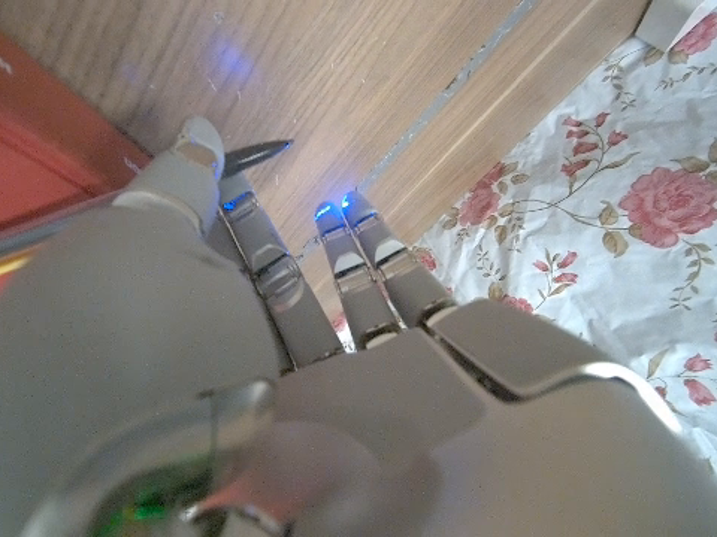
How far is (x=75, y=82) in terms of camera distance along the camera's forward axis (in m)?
0.118

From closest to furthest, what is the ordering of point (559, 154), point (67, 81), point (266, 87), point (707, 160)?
point (67, 81)
point (266, 87)
point (707, 160)
point (559, 154)

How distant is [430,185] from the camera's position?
1.402 ft

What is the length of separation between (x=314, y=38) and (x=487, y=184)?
16.07 inches

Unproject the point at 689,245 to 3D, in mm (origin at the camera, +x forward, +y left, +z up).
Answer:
(406, -350, 22)

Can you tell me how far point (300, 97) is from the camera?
0.196 meters

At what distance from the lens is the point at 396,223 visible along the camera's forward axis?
17.43 inches

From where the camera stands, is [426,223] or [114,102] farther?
[426,223]

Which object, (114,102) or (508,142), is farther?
(508,142)

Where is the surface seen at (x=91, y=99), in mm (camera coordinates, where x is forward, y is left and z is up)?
(125, 109, 64)

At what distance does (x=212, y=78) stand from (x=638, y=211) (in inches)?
18.77

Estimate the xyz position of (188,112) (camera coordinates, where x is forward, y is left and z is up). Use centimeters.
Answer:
(15.7, 8.4, 7.1)

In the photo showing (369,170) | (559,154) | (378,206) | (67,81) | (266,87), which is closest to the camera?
(67,81)

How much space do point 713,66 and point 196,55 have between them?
0.577 metres

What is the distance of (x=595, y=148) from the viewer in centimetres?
47.0

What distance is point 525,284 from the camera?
18.79 inches

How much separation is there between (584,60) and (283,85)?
0.424 m

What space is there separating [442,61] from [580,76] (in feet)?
1.038

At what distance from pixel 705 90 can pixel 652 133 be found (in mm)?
63

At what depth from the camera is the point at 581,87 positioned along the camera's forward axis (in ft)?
1.622

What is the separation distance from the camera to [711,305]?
1.293 feet

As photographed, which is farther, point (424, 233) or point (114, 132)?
point (424, 233)

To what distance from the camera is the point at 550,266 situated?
1.528 ft
